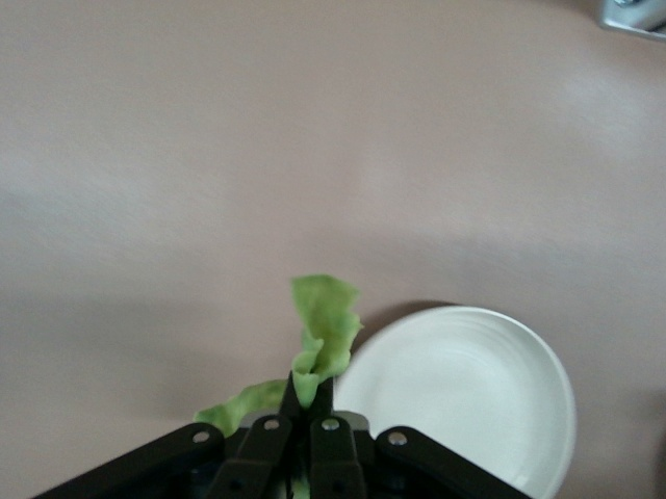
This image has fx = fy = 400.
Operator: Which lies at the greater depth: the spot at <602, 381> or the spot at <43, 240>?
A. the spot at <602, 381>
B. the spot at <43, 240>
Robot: A. the spot at <602, 381>
